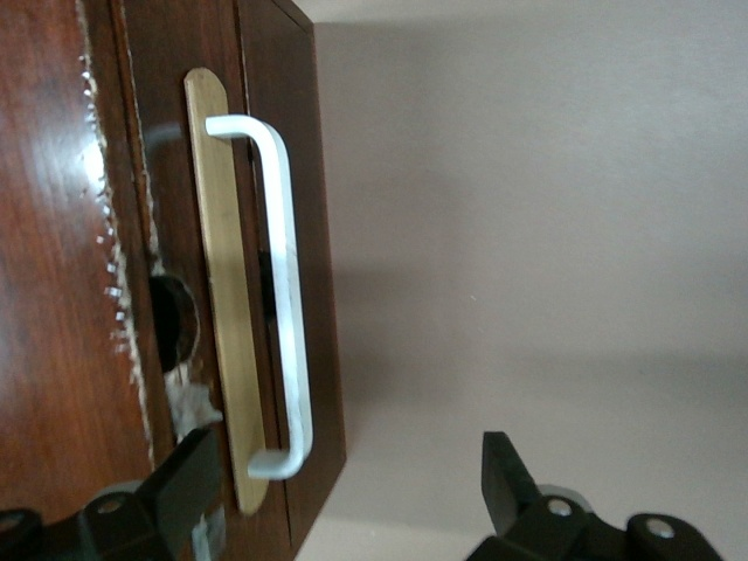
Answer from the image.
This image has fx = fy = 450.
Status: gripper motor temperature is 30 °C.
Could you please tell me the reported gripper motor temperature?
30 °C.
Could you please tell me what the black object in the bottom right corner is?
Part of the gripper.
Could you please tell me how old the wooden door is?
I can't tell the door's age from this photo.
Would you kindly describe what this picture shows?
A robot gripper's two black fingers are in front of a damaged, dark reddish-brown wooden door with a white handle mounted on a light wooden strip, beside a plain pale surface.
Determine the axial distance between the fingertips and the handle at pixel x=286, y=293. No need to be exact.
Roughly 4cm.
